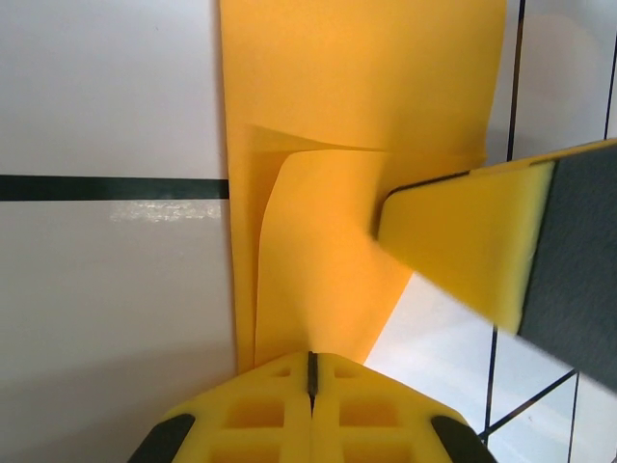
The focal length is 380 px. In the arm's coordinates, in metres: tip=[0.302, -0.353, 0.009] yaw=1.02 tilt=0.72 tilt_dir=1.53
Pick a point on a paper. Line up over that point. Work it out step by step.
Paper: at (357, 96)
Spot straight below the gripper: (303, 367)
Gap right in the picture ~ 0.016 m
Gap up in the picture ~ 0.067 m
Picture right, in the arm's axes = (cos(yaw), sin(yaw)) = (cos(1.02), sin(1.02)) = (0.523, 0.852)
Picture up, in the arm's axes = (-sin(yaw), cos(yaw)) = (-0.852, 0.523)
Move = gap right * picture right + gap up * picture up = 0.016 * (0.523, 0.852) + 0.067 * (-0.852, 0.523) = (-0.049, 0.049) m
Target = tip + move = (0.302, -0.353) + (-0.049, 0.049) = (0.253, -0.304) m
Distance to move = sqrt((-0.049)**2 + 0.049**2) = 0.069 m
Lined up before moving (within 0.02 m)? 0.069 >= 0.02, so no
